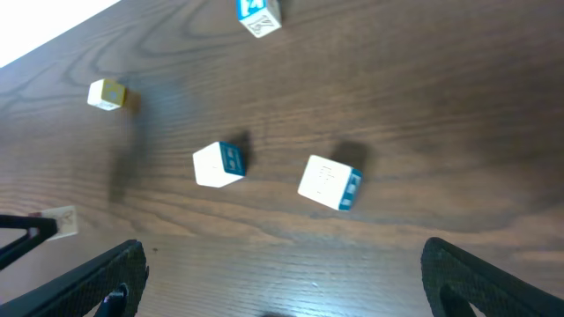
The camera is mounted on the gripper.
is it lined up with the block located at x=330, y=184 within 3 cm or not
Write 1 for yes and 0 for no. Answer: 0
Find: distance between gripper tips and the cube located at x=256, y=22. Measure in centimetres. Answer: 23.7 cm
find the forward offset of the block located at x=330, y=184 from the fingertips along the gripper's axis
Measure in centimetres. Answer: 9.3 cm
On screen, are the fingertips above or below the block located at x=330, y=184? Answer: below
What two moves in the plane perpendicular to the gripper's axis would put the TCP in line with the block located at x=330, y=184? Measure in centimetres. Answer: 3.3 cm to the right; 2.4 cm down
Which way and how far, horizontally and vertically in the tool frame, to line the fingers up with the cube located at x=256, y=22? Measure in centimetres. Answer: 2.3 cm to the left; 7.5 cm up
